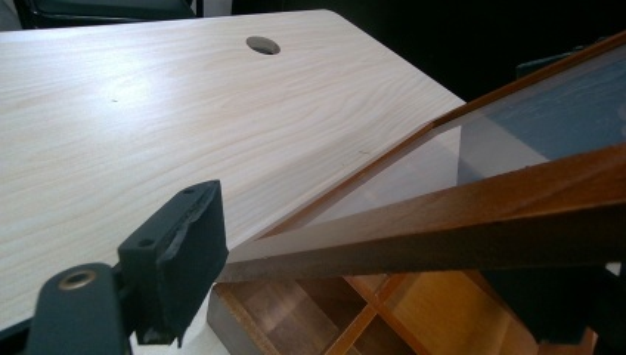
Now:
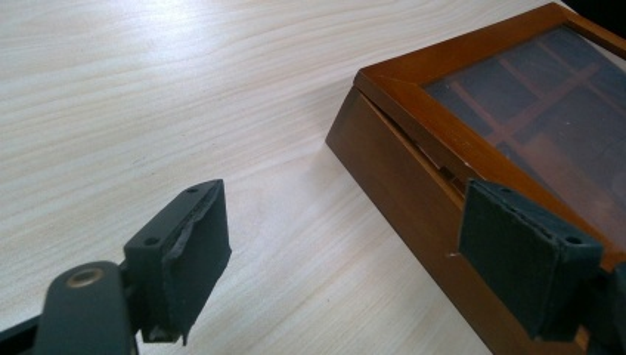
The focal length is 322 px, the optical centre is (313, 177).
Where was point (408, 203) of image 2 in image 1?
out of view
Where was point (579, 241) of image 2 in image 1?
on the gripper
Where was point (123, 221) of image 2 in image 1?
out of view
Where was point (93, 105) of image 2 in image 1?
out of view
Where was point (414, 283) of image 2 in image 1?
out of view
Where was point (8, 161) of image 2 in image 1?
out of view
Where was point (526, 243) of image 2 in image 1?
on the gripper
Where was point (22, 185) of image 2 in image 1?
out of view
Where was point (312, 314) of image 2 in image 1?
out of view
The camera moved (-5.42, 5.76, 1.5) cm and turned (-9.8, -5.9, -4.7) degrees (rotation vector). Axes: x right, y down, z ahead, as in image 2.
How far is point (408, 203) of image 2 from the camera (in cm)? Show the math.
Match in image 1: out of view, so can't triangulate
Estimated depth ≈ 17.8 cm
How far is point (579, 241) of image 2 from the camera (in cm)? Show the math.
Match in image 1: it moves with the camera, so can't triangulate
Estimated depth ≈ 6.2 cm
